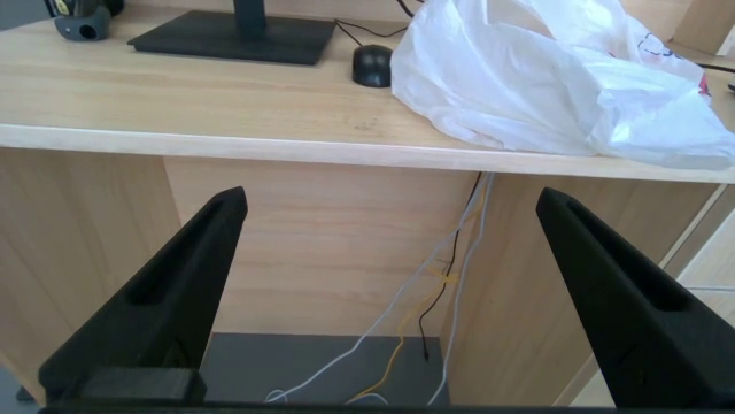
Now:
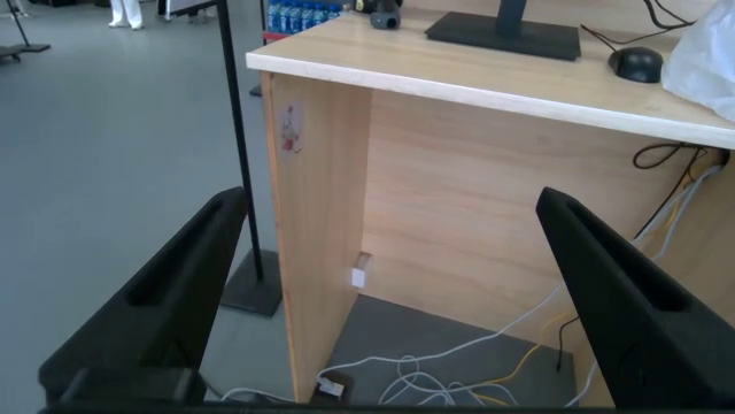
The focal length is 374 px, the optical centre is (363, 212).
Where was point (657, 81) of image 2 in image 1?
[389, 84]
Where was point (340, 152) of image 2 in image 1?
[100, 196]
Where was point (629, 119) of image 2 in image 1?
[324, 146]
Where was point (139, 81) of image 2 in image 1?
out of view
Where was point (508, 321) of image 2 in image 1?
[370, 323]
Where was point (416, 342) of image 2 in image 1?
[279, 370]
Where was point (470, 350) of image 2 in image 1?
[338, 363]
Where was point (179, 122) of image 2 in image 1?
out of view
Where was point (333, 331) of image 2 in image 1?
hidden
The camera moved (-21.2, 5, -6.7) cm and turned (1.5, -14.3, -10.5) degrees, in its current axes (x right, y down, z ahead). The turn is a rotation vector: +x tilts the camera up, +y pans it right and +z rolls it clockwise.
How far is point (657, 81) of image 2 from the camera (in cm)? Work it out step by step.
In image 1: (389, 84)
Lens distortion: too large to triangulate
Depth ≈ 45.9 cm
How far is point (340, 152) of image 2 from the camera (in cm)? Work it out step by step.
In image 1: (100, 196)
Lens distortion: small
Corrected for the turn = (100, 196) rotated by (-1.5, 14.3, 10.5) degrees = (226, 173)
Disparity in x = 226 − 340 = -114 px
Pixels from centre = 226 − 363 = -137 px
Depth = (focal length × move right − pixels from centre × move ahead) ÷ disparity = (374 × (-21.2) − (-137) × (-6.7)) ÷ (-114) = (-7928.8 − 917.9) ÷ (-114) = -8846.7 ÷ (-114) = 77.6 cm
